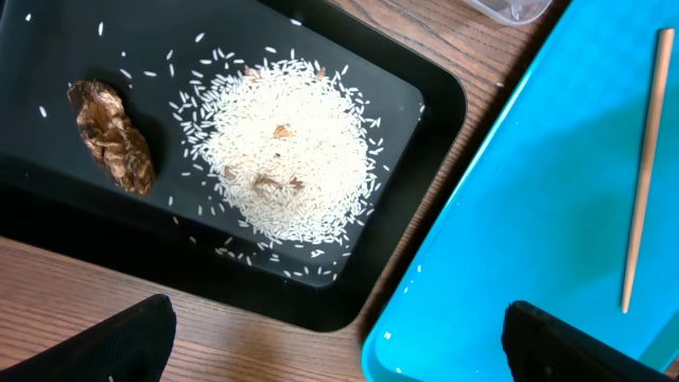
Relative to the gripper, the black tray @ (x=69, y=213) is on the left.
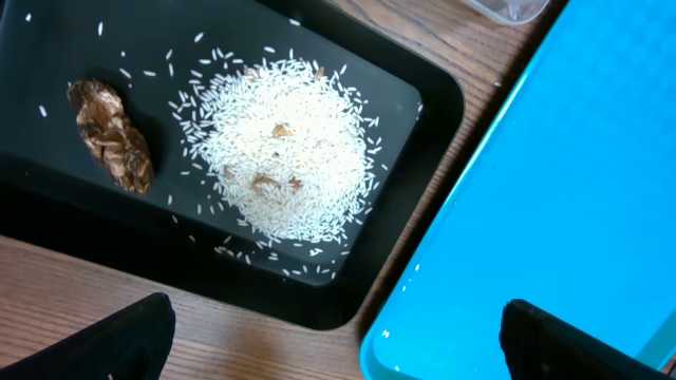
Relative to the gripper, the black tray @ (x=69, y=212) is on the left.
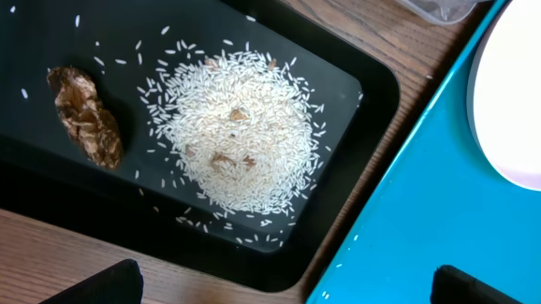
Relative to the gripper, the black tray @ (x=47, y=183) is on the left.
